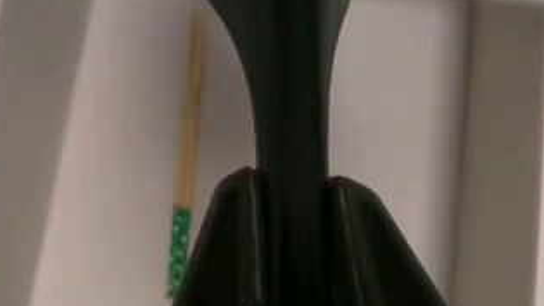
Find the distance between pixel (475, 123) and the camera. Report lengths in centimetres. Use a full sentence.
The estimated depth of pixel (475, 123) from the camera is 44.2cm.
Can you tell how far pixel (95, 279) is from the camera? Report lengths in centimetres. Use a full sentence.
The camera sees pixel (95, 279) at a depth of 41.9cm.
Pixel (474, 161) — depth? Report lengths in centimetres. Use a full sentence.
Looking through the camera, pixel (474, 161) is about 43.2cm away.
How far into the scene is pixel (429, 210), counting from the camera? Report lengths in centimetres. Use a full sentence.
The depth at pixel (429, 210) is 44.5cm.
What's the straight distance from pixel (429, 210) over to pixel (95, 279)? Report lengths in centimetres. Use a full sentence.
Pixel (95, 279) lies at a distance from pixel (429, 210) of about 26.5cm.
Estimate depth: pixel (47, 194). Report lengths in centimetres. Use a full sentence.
Judging by eye, pixel (47, 194) is 42.6cm from the camera.
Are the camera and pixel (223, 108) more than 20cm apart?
yep
